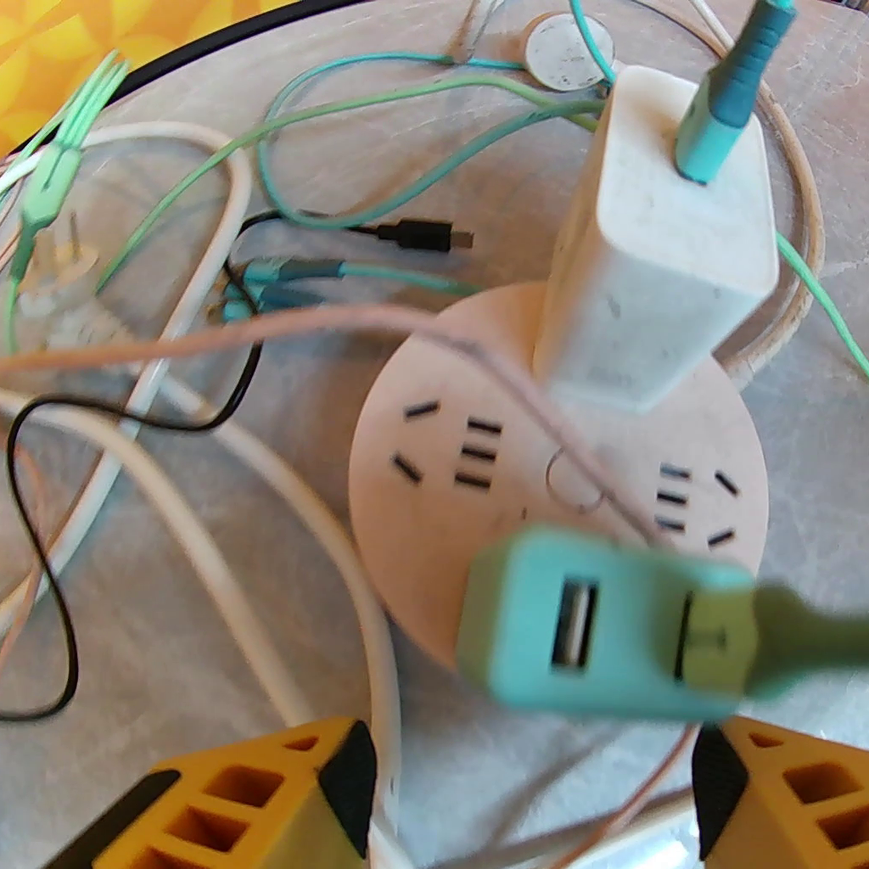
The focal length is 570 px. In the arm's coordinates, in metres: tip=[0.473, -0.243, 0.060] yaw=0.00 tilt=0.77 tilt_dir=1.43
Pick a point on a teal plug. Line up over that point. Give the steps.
Teal plug: at (720, 109)
Spot straight below the gripper: (464, 686)
Gap right in the picture ~ 0.028 m
Gap up in the picture ~ 0.087 m
Picture right, in the arm's axes = (cos(yaw), sin(yaw)) = (cos(0.00), sin(0.00)) = (1.000, 0.000)
Picture up, in the arm's axes = (-sin(yaw), cos(yaw)) = (0.000, 1.000)
Move = gap right * picture right + gap up * picture up = 0.028 * (1.000, 0.000) + 0.087 * (0.000, 1.000) = (0.028, 0.087) m
New position = tip + move = (0.473, -0.243) + (0.028, 0.087) = (0.501, -0.156) m
Distance to move = sqrt(0.028**2 + 0.087**2) = 0.091 m
Lined up before moving (within 0.02 m)? 0.091 >= 0.02, so no
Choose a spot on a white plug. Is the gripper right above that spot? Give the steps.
White plug: at (664, 264)
Spot straight below the gripper: (464, 686)
Gap right in the picture ~ 0.021 m
Gap up in the picture ~ 0.066 m
Picture right, in the arm's axes = (cos(yaw), sin(yaw)) = (cos(0.00), sin(0.00)) = (1.000, 0.000)
Picture up, in the arm's axes = (-sin(yaw), cos(yaw)) = (0.000, 1.000)
Move = gap right * picture right + gap up * picture up = 0.021 * (1.000, 0.000) + 0.066 * (0.000, 1.000) = (0.021, 0.066) m
New position = tip + move = (0.473, -0.243) + (0.021, 0.066) = (0.494, -0.177) m
Distance to move = sqrt(0.021**2 + 0.066**2) = 0.069 m
Lined up (within 0.02 m)? 0.069 >= 0.02, so no
